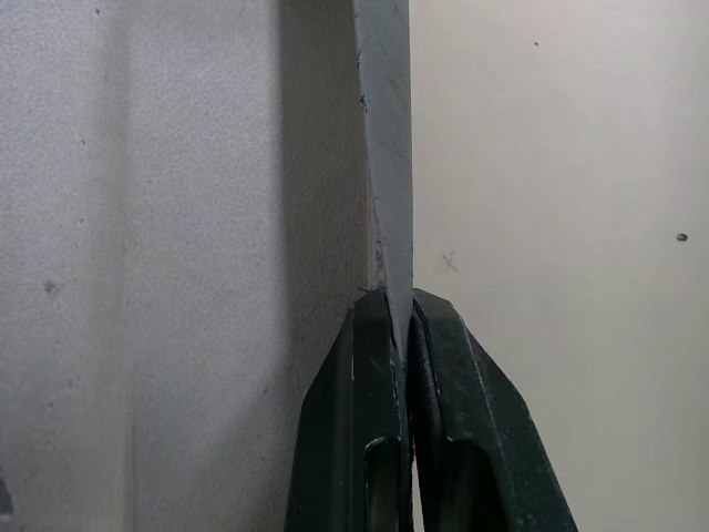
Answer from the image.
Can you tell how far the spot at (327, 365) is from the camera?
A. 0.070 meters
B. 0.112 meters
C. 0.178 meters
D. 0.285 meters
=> A
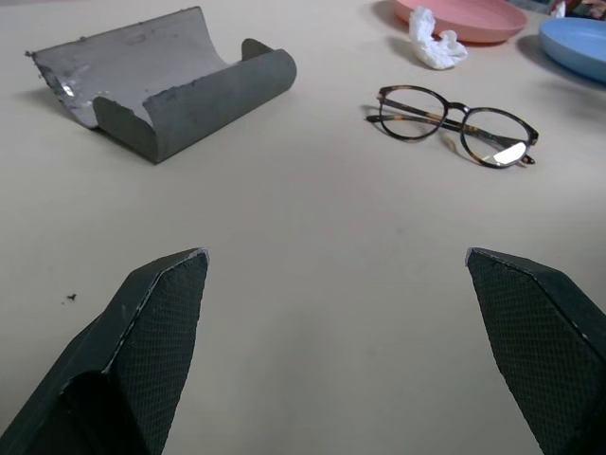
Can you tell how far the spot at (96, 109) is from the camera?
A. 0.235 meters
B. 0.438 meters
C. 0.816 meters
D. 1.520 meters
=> A
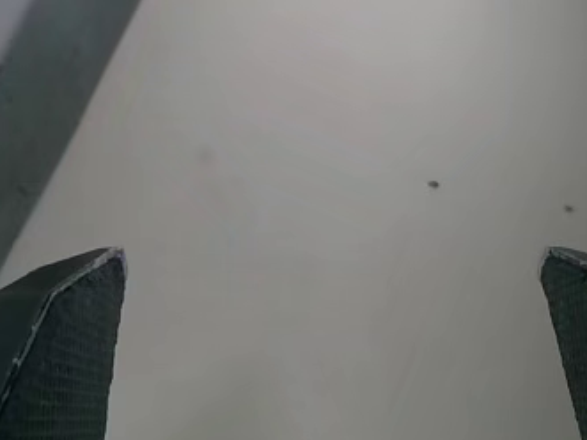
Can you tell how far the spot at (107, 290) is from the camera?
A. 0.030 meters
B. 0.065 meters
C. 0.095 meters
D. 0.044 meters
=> C
